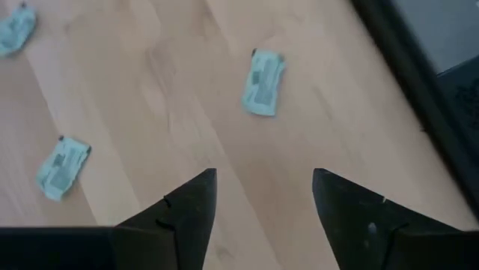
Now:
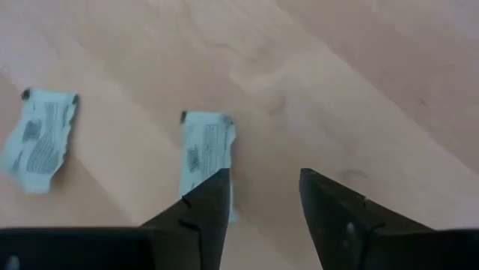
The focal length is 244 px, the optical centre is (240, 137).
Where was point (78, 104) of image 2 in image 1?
[89, 154]
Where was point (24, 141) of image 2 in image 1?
[53, 166]
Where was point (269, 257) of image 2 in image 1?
out of view
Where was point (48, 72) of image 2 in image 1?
[77, 126]
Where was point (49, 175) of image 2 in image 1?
[62, 190]
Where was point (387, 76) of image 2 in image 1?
[260, 205]
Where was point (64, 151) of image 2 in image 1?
[74, 178]
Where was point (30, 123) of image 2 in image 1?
[58, 155]
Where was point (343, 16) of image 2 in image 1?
[250, 162]
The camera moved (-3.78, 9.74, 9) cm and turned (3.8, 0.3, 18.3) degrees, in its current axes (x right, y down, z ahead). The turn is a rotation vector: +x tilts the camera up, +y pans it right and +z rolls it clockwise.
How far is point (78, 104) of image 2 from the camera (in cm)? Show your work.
Match in image 1: (89, 154)
Lens distortion: small
Corrected for the turn = (89, 154) rotated by (-3.8, -0.3, -18.3) degrees = (101, 218)
Shift in y = 218 - 104 = 114 px
Pixels from centre = 218 - 137 = 81 px
Depth = (focal length · move down - pixels from centre · move ahead) / shift = (244 · 9.74 - 81 · 9) / 114 = (2376.56 - 729) / 114 = 1647.56 / 114 = 14.5 cm
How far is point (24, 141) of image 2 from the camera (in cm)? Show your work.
Match in image 1: (53, 166)
Lens distortion: small
Corrected for the turn = (53, 166) rotated by (-3.8, -0.3, -18.3) degrees = (69, 241)
Shift in y = 241 - 141 = 100 px
Pixels from centre = 241 - 137 = 104 px
Depth = (focal length · move down - pixels from centre · move ahead) / shift = (244 · 9.74 - 104 · 9) / 100 = (2376.56 - 936) / 100 = 1440.56 / 100 = 14.4 cm
